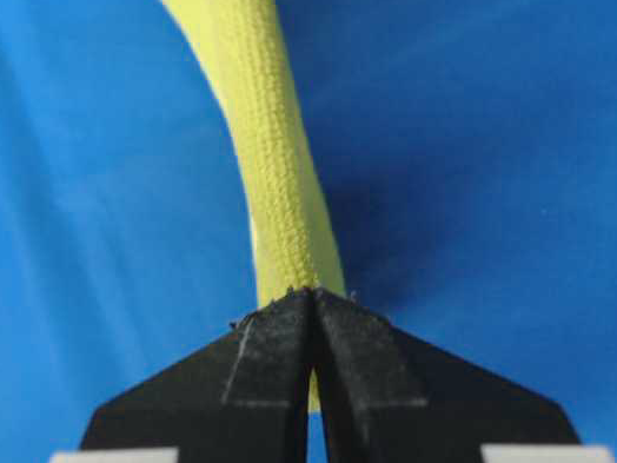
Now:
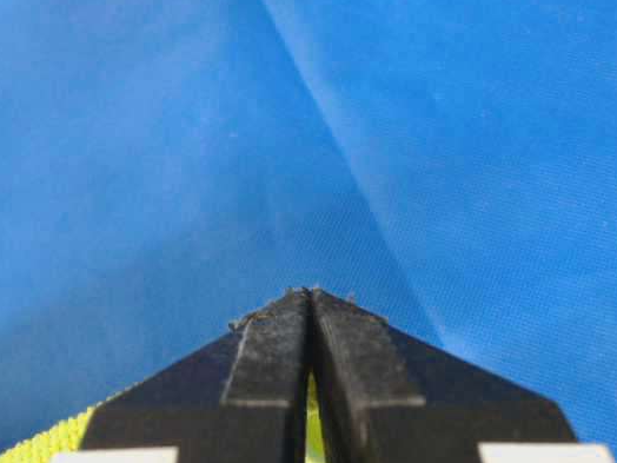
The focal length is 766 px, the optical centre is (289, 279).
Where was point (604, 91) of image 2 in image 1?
out of view
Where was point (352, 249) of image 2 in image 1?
out of view
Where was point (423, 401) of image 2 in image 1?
on the gripper
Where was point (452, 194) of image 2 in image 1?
out of view
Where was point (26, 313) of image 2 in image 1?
out of view
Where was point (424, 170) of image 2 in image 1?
out of view
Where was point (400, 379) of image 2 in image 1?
on the gripper
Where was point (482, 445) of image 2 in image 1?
on the gripper
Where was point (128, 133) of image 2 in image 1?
out of view
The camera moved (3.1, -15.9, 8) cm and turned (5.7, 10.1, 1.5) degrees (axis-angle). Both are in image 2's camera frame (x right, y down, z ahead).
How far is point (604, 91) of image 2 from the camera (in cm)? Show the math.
Match in image 1: out of view, so can't triangulate
Estimated depth ≈ 30.0 cm
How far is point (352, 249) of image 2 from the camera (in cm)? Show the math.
Match in image 1: out of view, so can't triangulate
Estimated depth ≈ 28.5 cm
